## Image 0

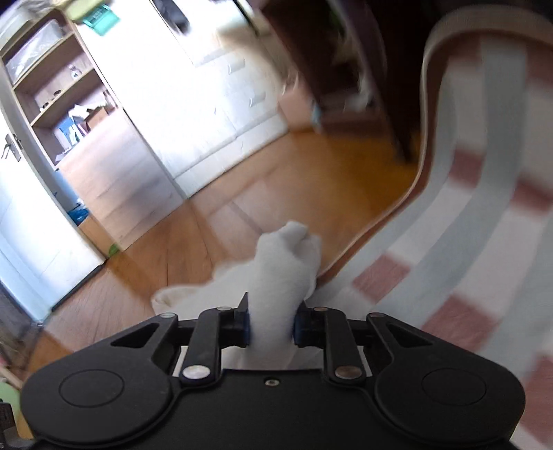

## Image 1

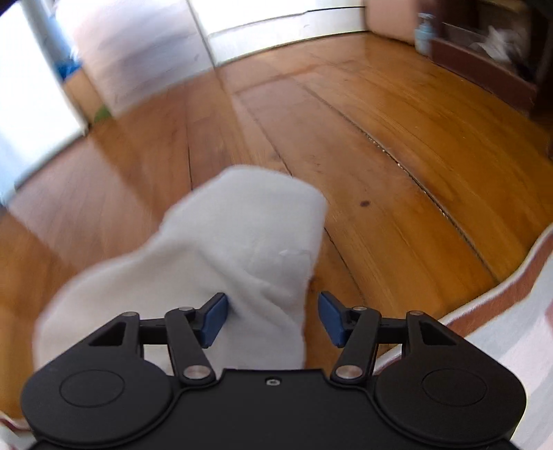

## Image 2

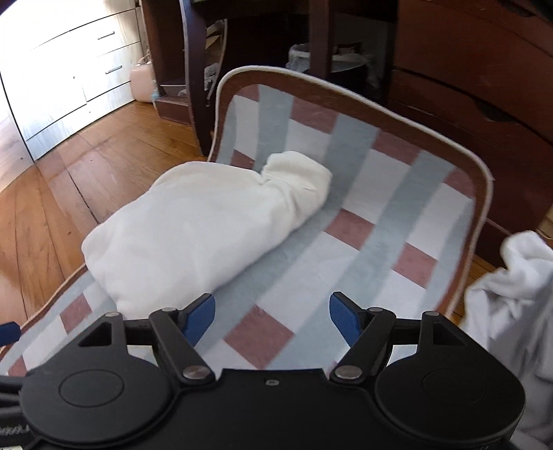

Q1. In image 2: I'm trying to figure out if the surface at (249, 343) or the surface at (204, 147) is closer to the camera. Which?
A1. The surface at (249, 343).

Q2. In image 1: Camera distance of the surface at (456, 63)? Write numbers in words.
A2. Forty-three centimetres.

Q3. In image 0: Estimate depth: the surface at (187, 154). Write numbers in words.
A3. One hundred seventeen centimetres.

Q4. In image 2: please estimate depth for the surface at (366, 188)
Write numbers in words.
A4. Thirty-six centimetres.

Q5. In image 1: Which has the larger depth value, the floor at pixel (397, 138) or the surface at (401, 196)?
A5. The floor at pixel (397, 138).

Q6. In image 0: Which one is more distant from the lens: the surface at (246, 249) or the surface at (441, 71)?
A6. The surface at (246, 249).

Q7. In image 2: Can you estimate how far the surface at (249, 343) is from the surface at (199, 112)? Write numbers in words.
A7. Forty-eight centimetres.

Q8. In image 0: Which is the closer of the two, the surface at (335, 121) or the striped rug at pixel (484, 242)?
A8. The striped rug at pixel (484, 242).

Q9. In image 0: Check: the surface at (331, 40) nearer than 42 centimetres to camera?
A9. No.

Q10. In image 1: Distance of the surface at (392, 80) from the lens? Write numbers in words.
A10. Fifty-two centimetres.

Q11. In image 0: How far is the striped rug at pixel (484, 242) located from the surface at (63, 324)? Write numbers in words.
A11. One hundred fifty-two centimetres.

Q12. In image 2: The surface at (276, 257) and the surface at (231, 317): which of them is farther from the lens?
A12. The surface at (276, 257).

